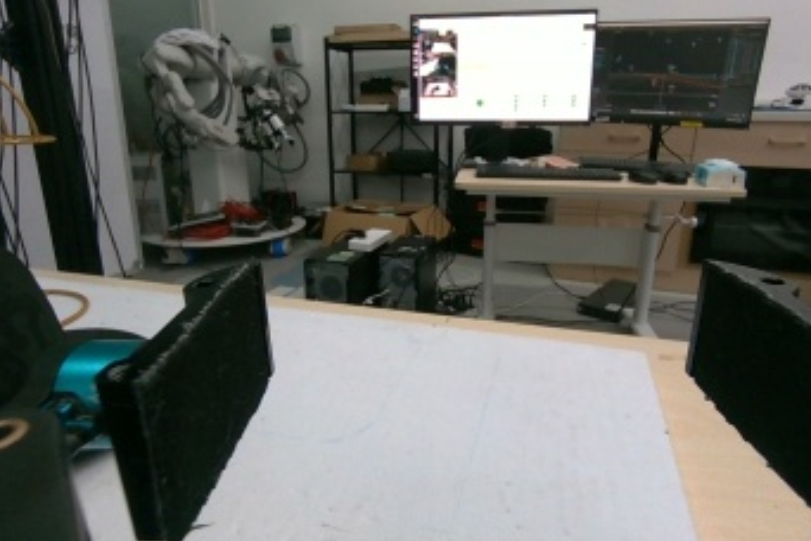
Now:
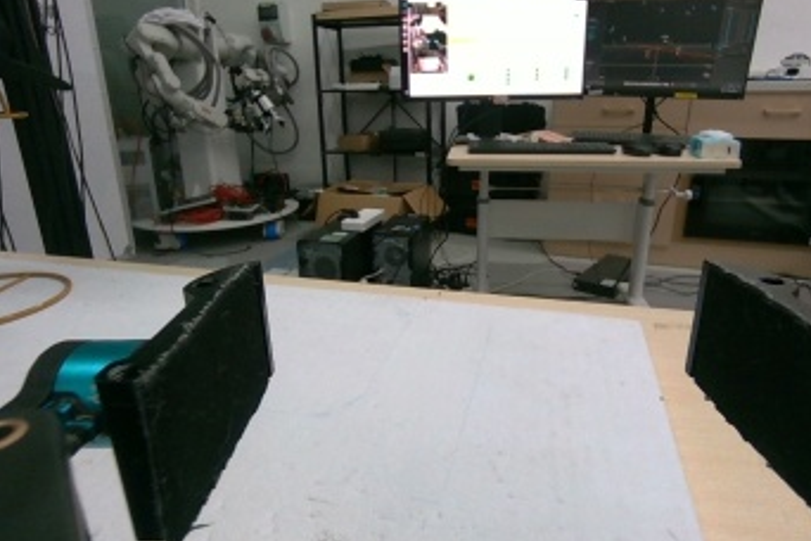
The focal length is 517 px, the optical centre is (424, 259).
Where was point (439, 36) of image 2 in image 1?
[449, 62]
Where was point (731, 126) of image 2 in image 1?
[736, 155]
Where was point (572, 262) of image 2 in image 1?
[577, 286]
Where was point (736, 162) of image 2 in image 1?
[741, 191]
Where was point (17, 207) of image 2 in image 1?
[32, 221]
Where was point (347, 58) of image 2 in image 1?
[357, 79]
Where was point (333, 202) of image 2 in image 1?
[340, 222]
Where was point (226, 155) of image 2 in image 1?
[236, 172]
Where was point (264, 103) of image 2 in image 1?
[275, 122]
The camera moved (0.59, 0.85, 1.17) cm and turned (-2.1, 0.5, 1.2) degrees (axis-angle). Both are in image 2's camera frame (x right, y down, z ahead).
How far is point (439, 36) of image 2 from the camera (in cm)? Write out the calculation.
Match in image 1: (449, 62)
Lens distortion: small
With the camera's turn undone = (449, 62) rotated by (2.1, -0.5, -1.2) degrees = (440, 40)
Disparity in y = 40 - 36 = 4 px, too small to triangulate
Estimated depth ≈ 170.7 cm
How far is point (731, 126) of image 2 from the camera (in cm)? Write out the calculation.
Match in image 1: (736, 155)
Lens distortion: small
With the camera's turn undone = (736, 155) rotated by (2.1, -0.5, -1.2) degrees = (730, 129)
Disparity in y = 129 - 126 = 3 px, too small to triangulate
Estimated depth ≈ 221.2 cm
